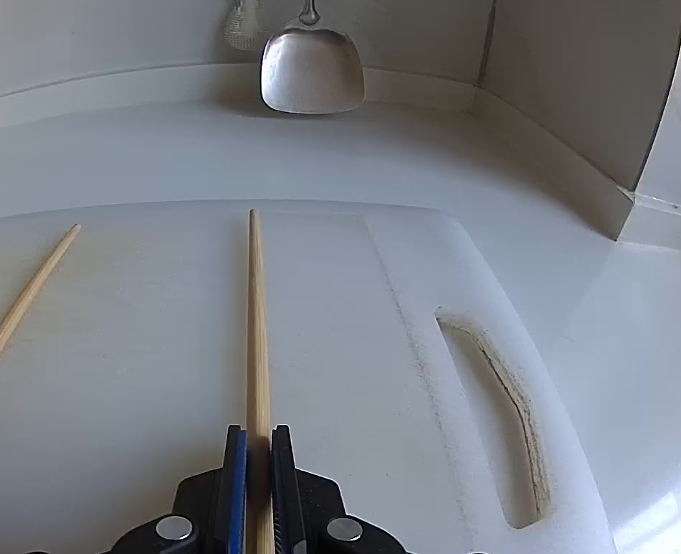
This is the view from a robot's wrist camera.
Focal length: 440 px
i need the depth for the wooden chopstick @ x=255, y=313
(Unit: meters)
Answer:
roughly 0.17m
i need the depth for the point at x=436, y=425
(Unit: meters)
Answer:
roughly 0.14m
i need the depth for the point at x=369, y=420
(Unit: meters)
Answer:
roughly 0.14m
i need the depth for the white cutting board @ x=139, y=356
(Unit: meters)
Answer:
roughly 0.14m
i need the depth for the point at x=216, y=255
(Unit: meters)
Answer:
roughly 0.20m
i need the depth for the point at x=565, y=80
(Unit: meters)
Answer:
roughly 0.36m
